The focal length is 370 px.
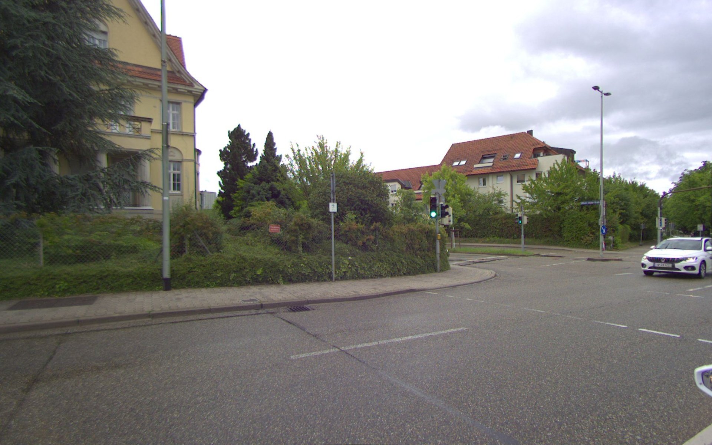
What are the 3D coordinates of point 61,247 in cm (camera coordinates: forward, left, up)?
(825, 671, -49)

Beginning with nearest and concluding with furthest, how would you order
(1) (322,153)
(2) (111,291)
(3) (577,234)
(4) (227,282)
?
(2) (111,291)
(4) (227,282)
(1) (322,153)
(3) (577,234)

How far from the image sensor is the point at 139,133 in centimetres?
1793

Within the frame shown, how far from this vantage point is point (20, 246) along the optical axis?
877cm

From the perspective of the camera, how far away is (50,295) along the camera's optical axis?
24.1 ft

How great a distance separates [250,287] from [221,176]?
14804 millimetres

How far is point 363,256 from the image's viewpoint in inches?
461

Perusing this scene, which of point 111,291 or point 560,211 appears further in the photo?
point 560,211

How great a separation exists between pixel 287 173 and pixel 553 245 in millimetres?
27235

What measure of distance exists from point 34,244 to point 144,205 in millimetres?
10509

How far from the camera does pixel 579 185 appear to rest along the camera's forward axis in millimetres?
36970

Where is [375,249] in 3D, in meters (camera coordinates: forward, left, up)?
(12.22, -0.55, -0.78)

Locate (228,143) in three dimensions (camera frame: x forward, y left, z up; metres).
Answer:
(22.03, 7.87, 4.74)

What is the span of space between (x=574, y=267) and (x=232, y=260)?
48.6 ft

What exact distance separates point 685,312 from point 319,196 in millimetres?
10068

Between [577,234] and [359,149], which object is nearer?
[359,149]

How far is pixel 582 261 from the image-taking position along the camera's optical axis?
19.8 meters

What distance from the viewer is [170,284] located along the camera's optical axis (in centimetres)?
852

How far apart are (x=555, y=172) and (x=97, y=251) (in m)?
38.4

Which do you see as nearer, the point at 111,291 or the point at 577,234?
the point at 111,291

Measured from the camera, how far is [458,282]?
1152 cm

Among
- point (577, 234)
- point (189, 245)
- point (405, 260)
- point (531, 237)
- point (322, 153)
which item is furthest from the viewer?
point (531, 237)

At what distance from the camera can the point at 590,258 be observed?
2181 centimetres
